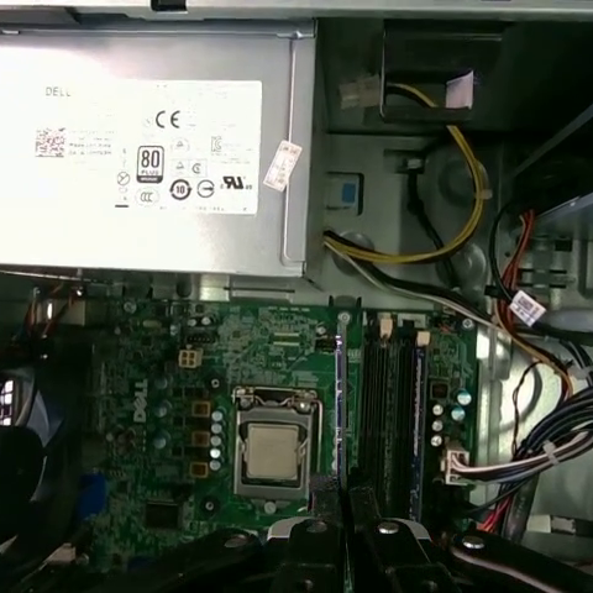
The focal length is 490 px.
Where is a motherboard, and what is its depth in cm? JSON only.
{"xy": [218, 407], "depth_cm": 29.6}
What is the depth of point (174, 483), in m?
0.298
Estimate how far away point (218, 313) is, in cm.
30.0
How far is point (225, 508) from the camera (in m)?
0.296
